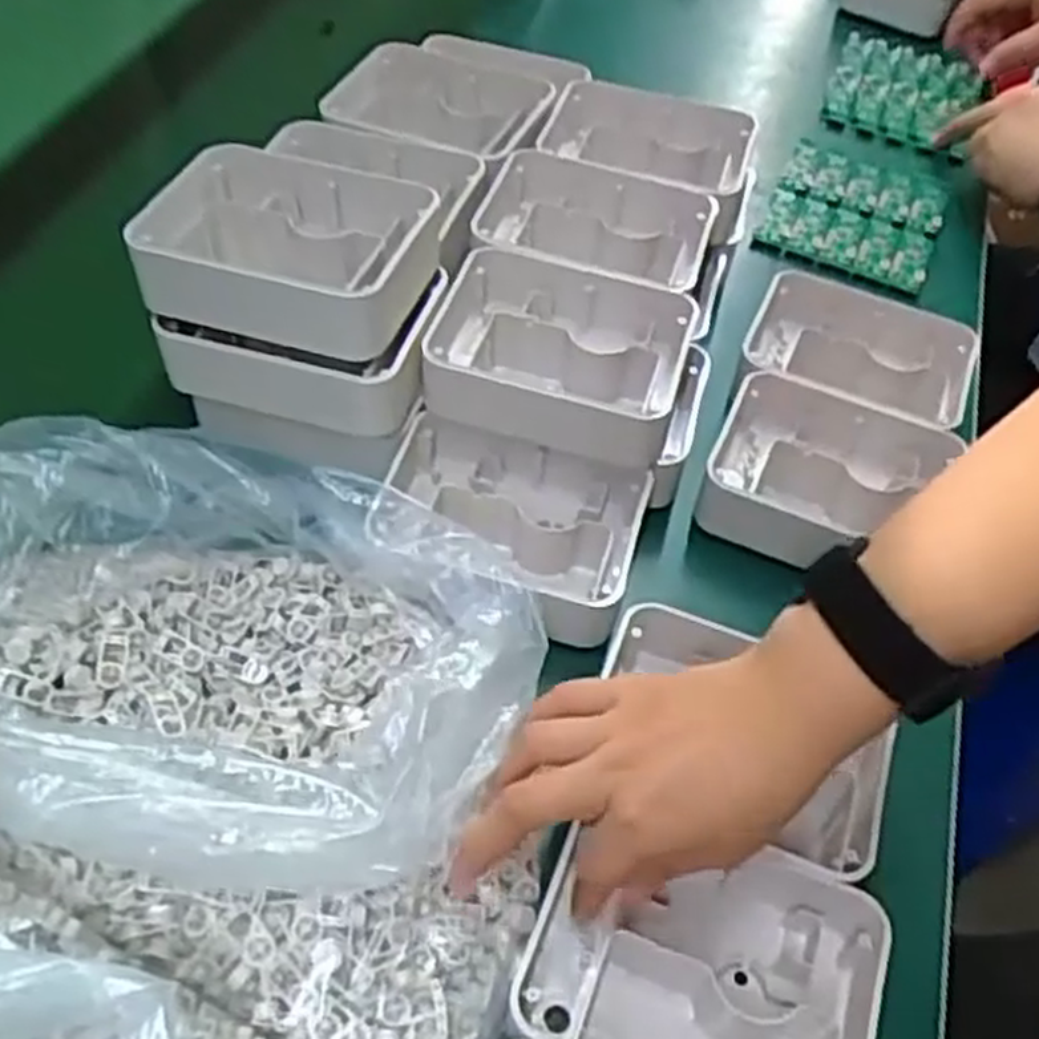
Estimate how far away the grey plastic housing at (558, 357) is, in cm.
54.7
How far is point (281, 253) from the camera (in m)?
0.492
